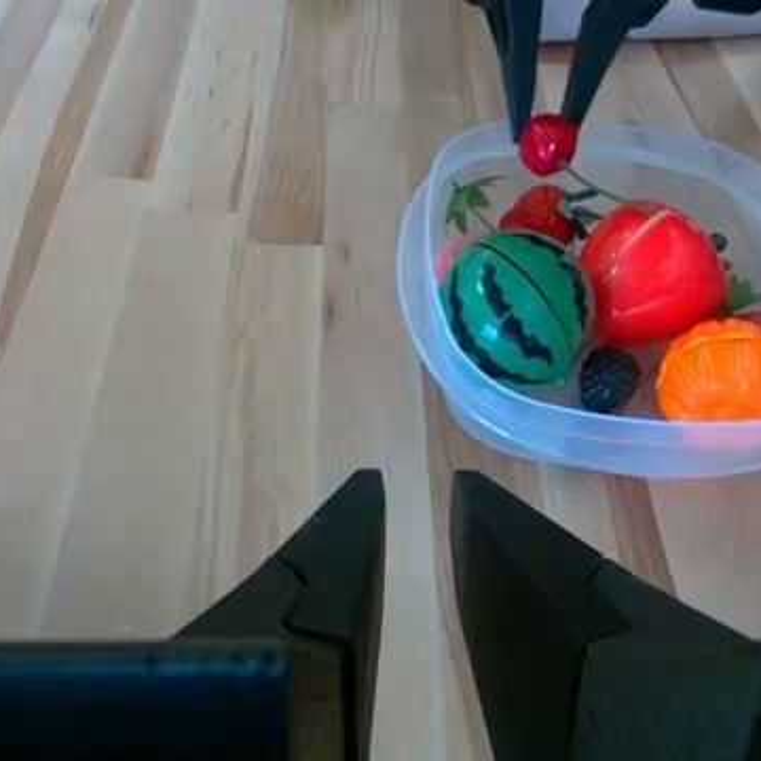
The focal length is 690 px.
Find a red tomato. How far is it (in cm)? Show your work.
Position in the image: (650, 261)
Opposite edges: (637, 204), (670, 340)
Size in pixels = sqrt((670 - 637)^2 + (340 - 204)^2) = 140 px
Real size: about 5.4 cm
Distance = focal length * real size / size in pixels = 690 * 5.4 / 140 = 26.6 cm
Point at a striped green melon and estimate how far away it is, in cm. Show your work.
Position in the image: (514, 288)
Opposite edges: (466, 252), (573, 360)
Size in pixels = sqrt((573 - 466)^2 + (360 - 252)^2) = 152 px
Real size: about 5.4 cm
Distance = focal length * real size / size in pixels = 690 * 5.4 / 152 = 24.5 cm
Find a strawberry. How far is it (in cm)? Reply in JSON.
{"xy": [537, 214], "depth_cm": 29.8}
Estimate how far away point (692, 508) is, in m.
0.266
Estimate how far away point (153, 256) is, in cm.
32.4
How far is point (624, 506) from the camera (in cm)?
26.5
